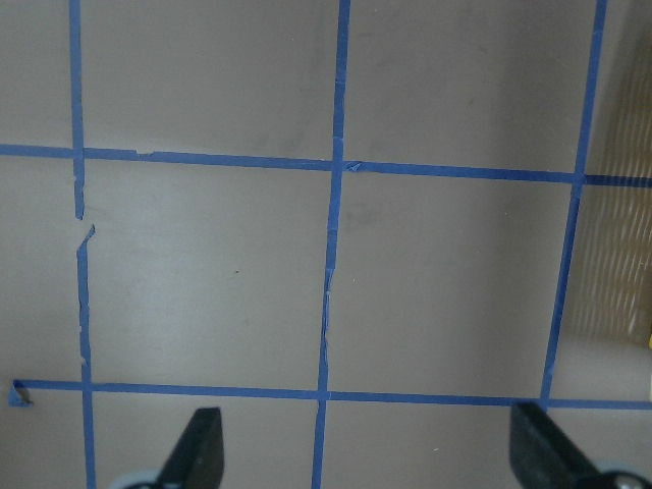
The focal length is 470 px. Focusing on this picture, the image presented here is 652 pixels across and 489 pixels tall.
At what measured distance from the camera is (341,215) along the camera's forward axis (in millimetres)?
465

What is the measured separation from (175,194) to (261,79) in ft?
0.444

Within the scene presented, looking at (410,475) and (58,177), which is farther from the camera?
(410,475)

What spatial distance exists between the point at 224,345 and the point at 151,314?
0.080 m

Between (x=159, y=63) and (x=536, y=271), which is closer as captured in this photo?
(x=159, y=63)

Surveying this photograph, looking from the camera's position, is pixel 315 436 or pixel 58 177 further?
pixel 315 436

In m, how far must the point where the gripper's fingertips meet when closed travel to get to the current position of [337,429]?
0.376

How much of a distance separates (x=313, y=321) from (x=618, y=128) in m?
0.353

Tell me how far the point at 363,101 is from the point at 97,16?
0.825 ft

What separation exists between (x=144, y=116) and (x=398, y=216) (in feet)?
0.851

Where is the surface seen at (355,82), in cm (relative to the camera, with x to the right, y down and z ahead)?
(2.5, -15.1, 44.1)

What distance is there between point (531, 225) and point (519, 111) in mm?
112

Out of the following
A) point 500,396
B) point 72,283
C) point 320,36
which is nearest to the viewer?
point 320,36

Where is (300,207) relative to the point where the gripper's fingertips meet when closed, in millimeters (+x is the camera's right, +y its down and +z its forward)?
(-39, -94, 302)

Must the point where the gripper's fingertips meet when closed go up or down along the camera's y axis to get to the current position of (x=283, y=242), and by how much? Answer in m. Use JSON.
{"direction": "up", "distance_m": 0.059}

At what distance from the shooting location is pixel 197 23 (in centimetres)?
42.8

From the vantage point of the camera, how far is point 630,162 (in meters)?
0.463

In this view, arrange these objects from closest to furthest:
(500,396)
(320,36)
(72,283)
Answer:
(320,36), (72,283), (500,396)

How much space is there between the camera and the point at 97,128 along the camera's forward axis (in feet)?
1.454

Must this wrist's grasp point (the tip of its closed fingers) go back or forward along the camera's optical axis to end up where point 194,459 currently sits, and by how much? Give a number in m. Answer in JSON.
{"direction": "back", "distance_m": 0.045}

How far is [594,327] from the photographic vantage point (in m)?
0.495

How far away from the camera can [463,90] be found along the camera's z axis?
0.445 metres

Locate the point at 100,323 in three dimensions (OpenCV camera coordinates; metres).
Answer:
(-0.231, 0.080, 0.480)

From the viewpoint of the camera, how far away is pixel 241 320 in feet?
1.584

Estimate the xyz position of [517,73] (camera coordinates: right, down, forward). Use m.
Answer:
(0.177, -0.160, 0.444)

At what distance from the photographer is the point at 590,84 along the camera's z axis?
0.447 m

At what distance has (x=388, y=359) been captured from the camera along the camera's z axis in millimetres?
495
